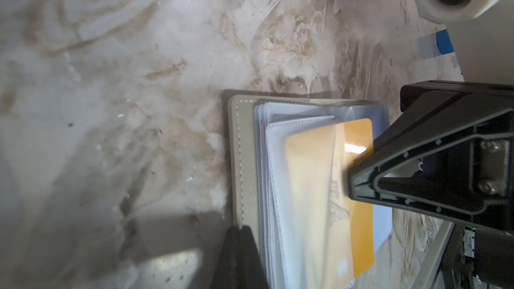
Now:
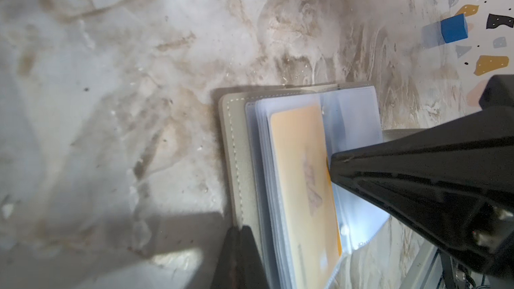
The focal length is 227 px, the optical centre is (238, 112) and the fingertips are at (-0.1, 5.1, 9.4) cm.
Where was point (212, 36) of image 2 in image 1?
[204, 61]
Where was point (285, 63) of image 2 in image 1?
[280, 84]
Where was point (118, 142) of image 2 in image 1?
[104, 177]
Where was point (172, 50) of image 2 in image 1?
[162, 78]
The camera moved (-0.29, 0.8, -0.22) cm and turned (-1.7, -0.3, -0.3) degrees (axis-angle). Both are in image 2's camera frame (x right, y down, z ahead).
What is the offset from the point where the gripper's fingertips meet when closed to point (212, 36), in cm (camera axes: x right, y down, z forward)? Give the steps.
In image 1: (204, 61)
Lens distortion: small, but non-square pixels can throw off triangulation
Depth ≈ 10.3 cm
Right of the camera ≈ -1.2 cm
Down from the camera ≈ -3.2 cm
Offset = (right, down, depth) - fingertips = (-1.2, -3.2, 10.3) - (-0.1, 5.1, 9.4) = (-1.1, -8.3, 0.9) cm
Between the fingers? no
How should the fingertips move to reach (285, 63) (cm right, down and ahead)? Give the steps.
In image 1: (280, 84)
Lens distortion: small
Corrected for the turn = (280, 84) rotated by (1.7, 0.3, 0.3) degrees = (282, 77)
Shift in y = 77 - 63 = 14 px
Pixels from centre = 77 - 112 = -35 px
Depth = (focal length · move down - pixels from centre · move ahead) / shift = (227 · 0.8 - (-35) · (-0.22)) / 14 = (181.6 - 7.7) / 14 = 173.9 / 14 = 12.4 cm
Right of the camera ≈ 2.6 cm
Down from the camera ≈ -2.5 cm
Offset = (right, down, depth) - fingertips = (2.6, -2.5, 12.4) - (-0.1, 5.1, 9.4) = (2.7, -7.6, 3.0) cm
Between the fingers? no
